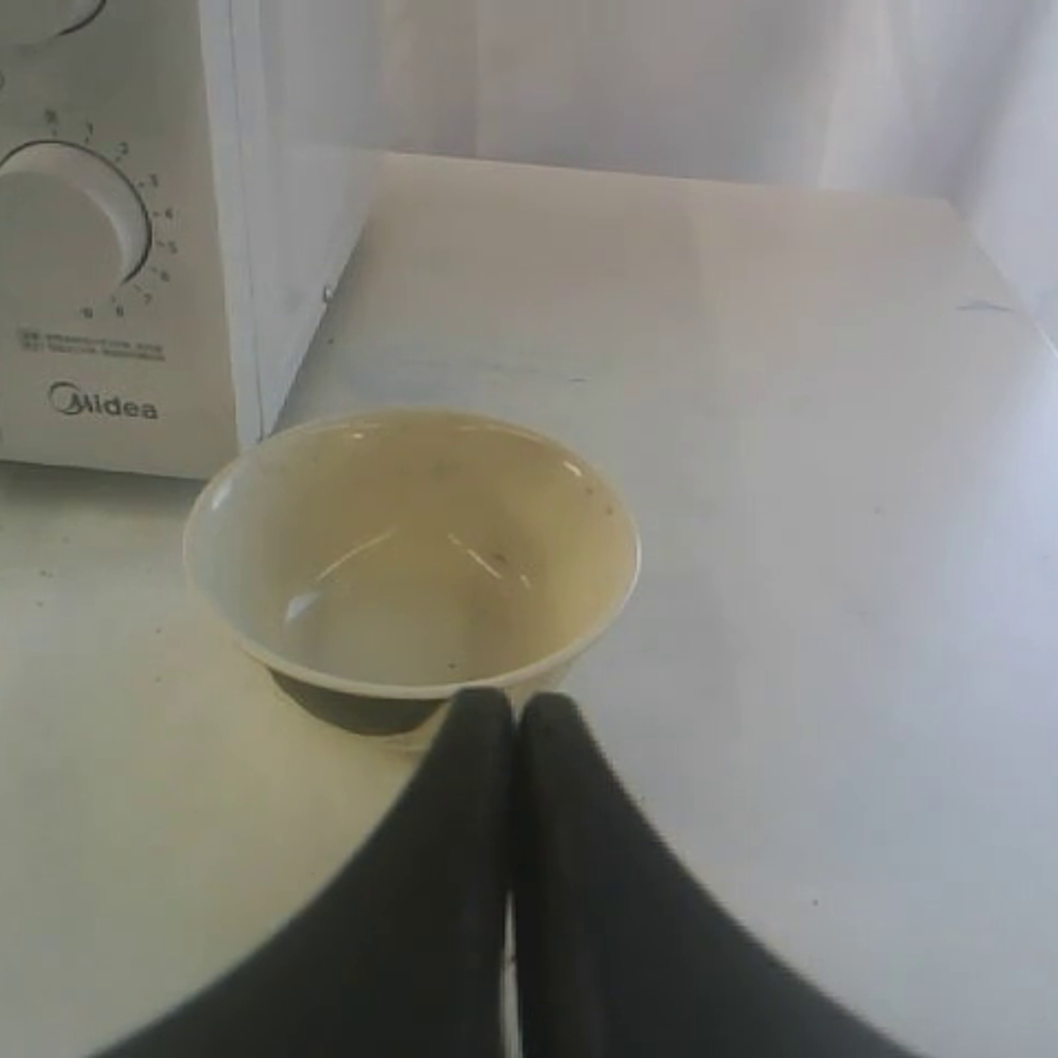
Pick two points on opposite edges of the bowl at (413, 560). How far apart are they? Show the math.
Real span ≈ 12.2 cm
Opposite edges: (219, 613), (623, 505)
Apparent span = √((623 − 219)² + (613 − 505)²) = 418 px
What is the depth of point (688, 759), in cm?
32.4
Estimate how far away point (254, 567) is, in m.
0.335
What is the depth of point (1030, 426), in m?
0.486
